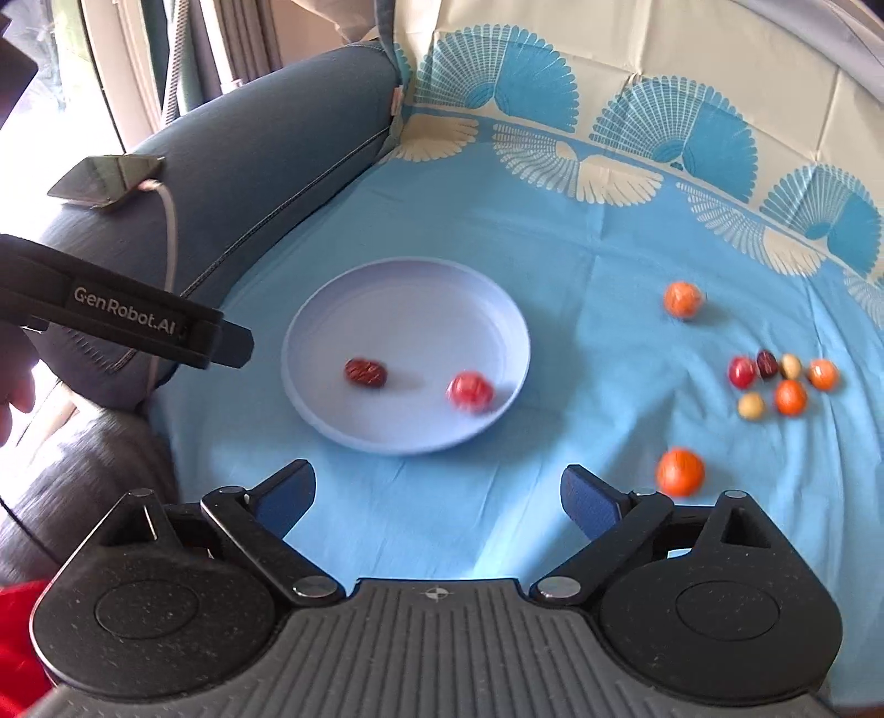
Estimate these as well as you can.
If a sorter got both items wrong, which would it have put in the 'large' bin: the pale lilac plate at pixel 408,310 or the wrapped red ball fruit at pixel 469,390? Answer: the wrapped red ball fruit
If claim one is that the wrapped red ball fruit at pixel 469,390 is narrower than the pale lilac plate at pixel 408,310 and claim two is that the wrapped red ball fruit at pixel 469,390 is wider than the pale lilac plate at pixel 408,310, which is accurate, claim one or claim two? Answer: claim one
